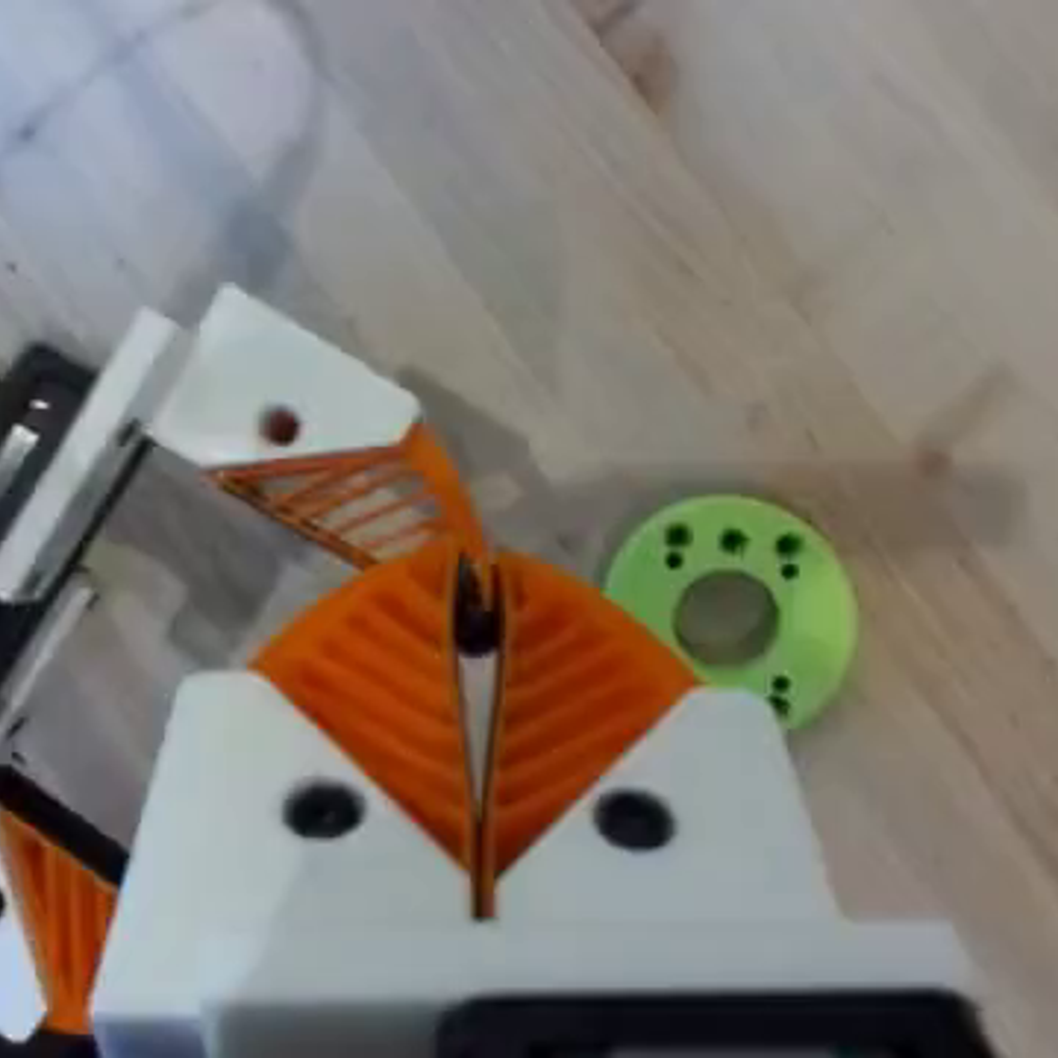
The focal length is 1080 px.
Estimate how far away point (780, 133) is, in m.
0.383
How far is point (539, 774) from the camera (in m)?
0.144
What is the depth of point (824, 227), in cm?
38.3
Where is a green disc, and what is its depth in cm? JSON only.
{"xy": [724, 574], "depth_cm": 39.4}
